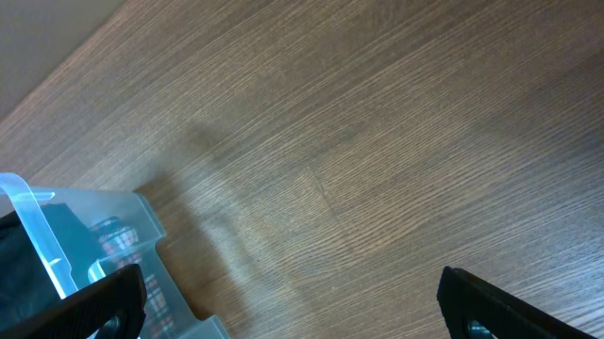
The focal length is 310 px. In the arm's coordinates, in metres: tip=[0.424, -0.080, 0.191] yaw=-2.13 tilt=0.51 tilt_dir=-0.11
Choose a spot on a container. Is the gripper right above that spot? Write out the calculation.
Container: at (95, 231)
Going straight down, the gripper lands at: (350, 210)
Error right in the picture ≈ -0.234 m
Error up in the picture ≈ -0.022 m
Picture right, in the arm's axes = (cos(yaw), sin(yaw)) = (cos(-2.13), sin(-2.13)) = (-0.531, -0.848)
Picture up, in the arm's axes = (-sin(yaw), cos(yaw)) = (0.848, -0.531)
Move = error right × picture right + error up × picture up = -0.234 × (-0.531, -0.848) + (-0.022) × (0.848, -0.531) = (0.106, 0.210) m
Goal = tip + move = (0.424, -0.080) + (0.106, 0.210) = (0.530, 0.130) m
Length of the move = √(0.106² + 0.210²) = 0.235 m
Lined up (within 0.02 m)? 0.235 ≥ 0.02, so no
